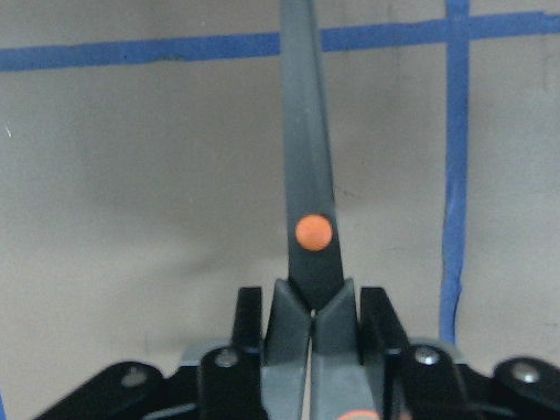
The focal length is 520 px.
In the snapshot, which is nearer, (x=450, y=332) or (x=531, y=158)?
(x=531, y=158)

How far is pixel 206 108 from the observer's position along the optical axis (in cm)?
23.0

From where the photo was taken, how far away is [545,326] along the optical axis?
0.853 ft

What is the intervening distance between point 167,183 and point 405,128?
4.42 inches

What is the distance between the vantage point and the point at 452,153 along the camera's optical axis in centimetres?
23.5

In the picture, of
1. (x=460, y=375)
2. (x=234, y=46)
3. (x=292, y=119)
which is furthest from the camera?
(x=234, y=46)

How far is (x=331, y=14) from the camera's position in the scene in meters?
0.219

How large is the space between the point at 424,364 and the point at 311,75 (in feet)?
0.258

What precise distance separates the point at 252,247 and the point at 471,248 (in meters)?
0.105

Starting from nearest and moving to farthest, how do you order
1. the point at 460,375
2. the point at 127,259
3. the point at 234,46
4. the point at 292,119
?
the point at 460,375, the point at 292,119, the point at 234,46, the point at 127,259

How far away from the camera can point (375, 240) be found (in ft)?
0.812

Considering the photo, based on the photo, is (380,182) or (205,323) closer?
(380,182)

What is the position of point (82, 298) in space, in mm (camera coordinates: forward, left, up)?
(257, 98, -44)

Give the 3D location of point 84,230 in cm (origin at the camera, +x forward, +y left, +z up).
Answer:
(24.7, 9.4, -1.0)

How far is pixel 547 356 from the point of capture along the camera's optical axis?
26.5 centimetres

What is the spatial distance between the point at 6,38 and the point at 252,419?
0.210 metres

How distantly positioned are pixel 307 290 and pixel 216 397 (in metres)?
0.054

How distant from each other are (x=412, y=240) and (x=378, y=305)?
0.366 ft

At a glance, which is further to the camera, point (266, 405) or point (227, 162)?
point (227, 162)

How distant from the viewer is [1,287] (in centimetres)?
25.5

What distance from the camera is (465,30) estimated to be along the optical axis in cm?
22.0

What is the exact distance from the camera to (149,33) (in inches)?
8.71

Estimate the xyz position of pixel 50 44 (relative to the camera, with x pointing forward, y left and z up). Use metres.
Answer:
(0.223, 0.101, 0.073)
